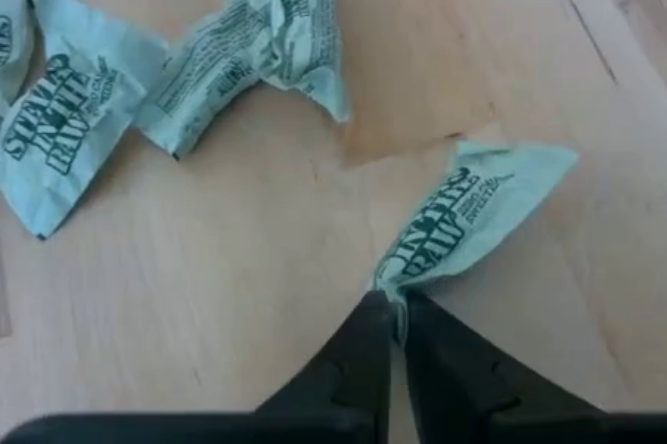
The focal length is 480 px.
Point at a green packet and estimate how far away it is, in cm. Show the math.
Location: (502, 179)
Edges: (382, 290), (529, 143)
Apparent span = sqrt((529 - 382)^2 + (290 - 143)^2) = 208 px
Physical span: about 4.8 cm
Depth = focal length * physical span / apparent span = 480 * 4.8 / 208 = 11.1 cm
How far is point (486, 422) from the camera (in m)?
0.057
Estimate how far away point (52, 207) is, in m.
0.119
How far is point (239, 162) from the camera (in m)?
0.125
